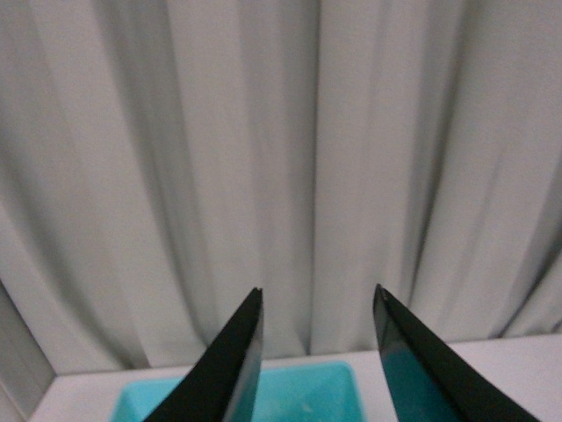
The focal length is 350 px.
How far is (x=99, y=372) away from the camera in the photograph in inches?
19.25

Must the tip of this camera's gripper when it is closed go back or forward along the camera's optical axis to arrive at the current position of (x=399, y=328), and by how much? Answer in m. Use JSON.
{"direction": "back", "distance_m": 0.022}

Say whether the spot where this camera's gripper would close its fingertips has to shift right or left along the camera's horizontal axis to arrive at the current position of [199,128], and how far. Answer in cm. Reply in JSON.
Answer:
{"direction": "left", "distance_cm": 8.2}

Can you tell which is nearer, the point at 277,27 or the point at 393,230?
the point at 277,27

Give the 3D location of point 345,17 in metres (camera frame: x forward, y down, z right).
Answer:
(0.277, -0.158, 0.052)

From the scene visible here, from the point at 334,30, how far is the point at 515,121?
193 mm

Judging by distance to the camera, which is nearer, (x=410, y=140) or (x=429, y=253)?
(x=410, y=140)

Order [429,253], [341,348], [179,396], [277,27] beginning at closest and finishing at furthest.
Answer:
1. [179,396]
2. [277,27]
3. [429,253]
4. [341,348]

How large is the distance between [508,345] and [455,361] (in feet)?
1.821

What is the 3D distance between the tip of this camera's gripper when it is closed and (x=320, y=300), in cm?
34.5

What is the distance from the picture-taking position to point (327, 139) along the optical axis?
32.4cm

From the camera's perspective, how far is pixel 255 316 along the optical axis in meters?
0.084

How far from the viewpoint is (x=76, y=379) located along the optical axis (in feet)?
1.572

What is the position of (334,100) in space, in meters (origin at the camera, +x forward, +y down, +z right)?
(0.308, -0.102, 0.047)

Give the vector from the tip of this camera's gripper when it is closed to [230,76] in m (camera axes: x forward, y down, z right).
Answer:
(0.191, -0.138, -0.051)

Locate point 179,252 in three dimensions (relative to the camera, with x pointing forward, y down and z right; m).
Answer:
(0.387, 0.040, -0.112)

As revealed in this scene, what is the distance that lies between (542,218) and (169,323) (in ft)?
1.521

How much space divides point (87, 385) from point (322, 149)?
444 millimetres

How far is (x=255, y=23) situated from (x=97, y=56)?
0.423 feet

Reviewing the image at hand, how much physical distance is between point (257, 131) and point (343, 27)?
0.362 ft

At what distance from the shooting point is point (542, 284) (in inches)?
17.93

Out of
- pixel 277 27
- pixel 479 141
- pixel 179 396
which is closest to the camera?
pixel 179 396

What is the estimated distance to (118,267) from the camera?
1.260ft

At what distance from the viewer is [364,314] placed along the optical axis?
0.457 meters

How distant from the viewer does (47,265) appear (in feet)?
1.223

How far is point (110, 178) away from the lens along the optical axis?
1.068ft
